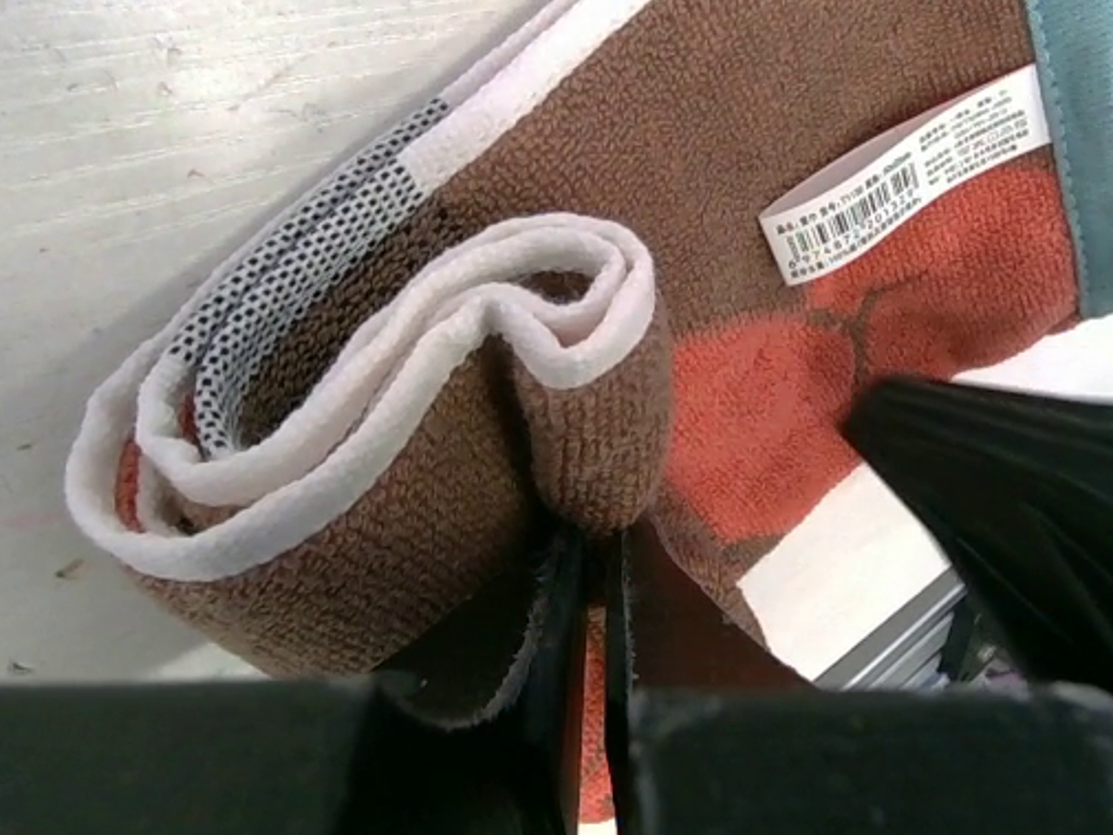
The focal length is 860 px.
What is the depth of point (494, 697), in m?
0.066
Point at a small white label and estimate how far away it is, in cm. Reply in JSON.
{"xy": [862, 194], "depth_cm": 14.7}
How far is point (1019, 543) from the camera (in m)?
0.150
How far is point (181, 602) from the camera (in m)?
0.096
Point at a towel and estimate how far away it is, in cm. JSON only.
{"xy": [523, 320], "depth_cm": 9.8}
